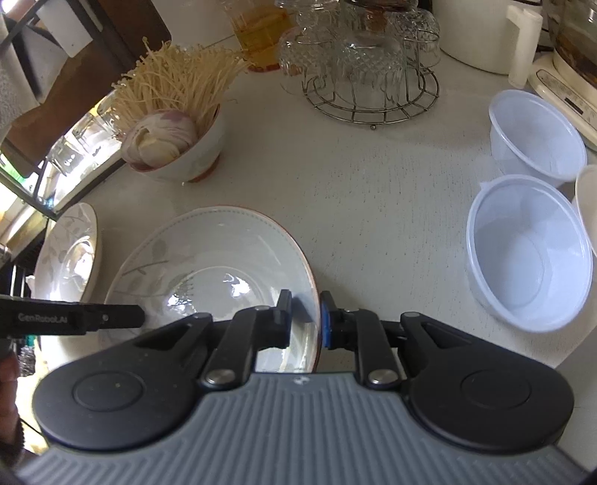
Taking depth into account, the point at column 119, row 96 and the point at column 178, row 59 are three inches apart.
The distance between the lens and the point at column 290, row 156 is eleven inches.
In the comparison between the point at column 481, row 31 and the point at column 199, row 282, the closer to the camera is the point at column 199, row 282.
